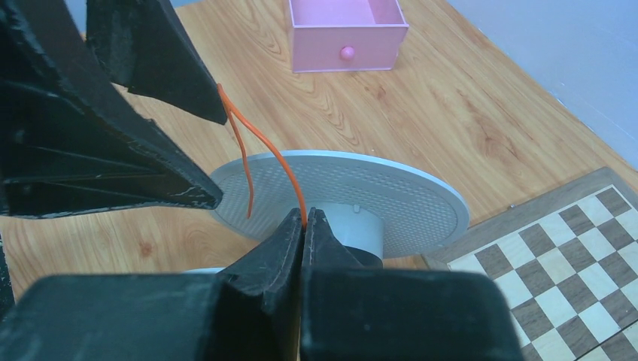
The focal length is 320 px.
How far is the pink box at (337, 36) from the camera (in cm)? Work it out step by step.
True span ≈ 15.1 cm
Opposite edges: (290, 36), (404, 36)
Span in pixels = 404 − 290 = 114 px
Depth = focal length × true span ÷ span in pixels = 320 × 15.1 ÷ 114 = 42.4 cm
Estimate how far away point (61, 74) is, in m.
0.08
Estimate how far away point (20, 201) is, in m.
0.12
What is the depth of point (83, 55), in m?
0.09
